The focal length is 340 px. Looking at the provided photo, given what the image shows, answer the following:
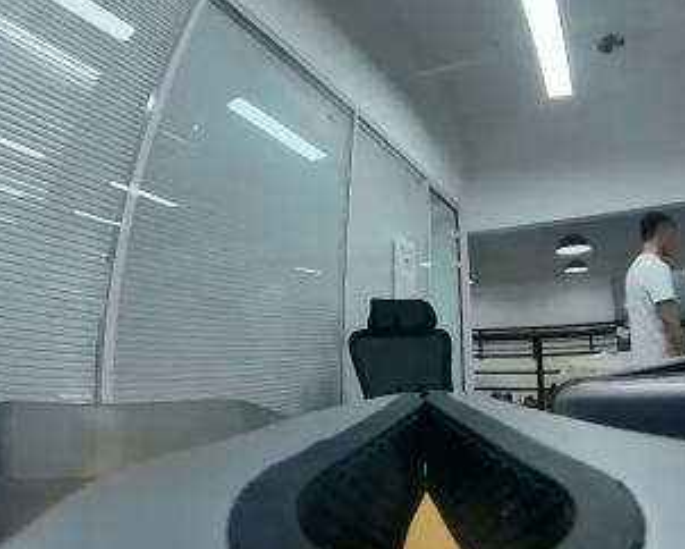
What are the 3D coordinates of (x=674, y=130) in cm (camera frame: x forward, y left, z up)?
(227.8, -337.2, 138.8)

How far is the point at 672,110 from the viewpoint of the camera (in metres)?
2.283

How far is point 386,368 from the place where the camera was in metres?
1.475

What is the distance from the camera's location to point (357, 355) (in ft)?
4.787

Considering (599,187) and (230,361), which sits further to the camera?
(599,187)

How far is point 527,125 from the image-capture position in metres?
3.254

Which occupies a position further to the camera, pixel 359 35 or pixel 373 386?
pixel 359 35

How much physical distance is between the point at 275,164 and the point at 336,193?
0.430m

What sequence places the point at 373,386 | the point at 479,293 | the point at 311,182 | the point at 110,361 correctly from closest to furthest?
the point at 110,361
the point at 373,386
the point at 311,182
the point at 479,293

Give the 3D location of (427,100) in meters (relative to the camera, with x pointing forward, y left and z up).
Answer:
(2.939, -0.782, 1.669)

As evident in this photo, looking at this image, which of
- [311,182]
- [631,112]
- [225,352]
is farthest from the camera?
[631,112]

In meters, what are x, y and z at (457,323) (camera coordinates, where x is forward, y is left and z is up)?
(3.160, -1.075, -0.489)

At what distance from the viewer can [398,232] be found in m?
2.301

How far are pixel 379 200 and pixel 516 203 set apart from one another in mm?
1980

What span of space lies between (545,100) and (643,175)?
1.359m

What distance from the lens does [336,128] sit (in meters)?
1.808

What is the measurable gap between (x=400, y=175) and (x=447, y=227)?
1054 millimetres

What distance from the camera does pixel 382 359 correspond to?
1485mm

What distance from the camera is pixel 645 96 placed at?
8.056 ft

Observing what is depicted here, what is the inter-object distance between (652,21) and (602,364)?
303.5 centimetres

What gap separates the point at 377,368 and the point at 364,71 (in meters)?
1.865

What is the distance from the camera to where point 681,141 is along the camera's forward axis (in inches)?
87.92

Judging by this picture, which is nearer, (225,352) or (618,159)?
(225,352)
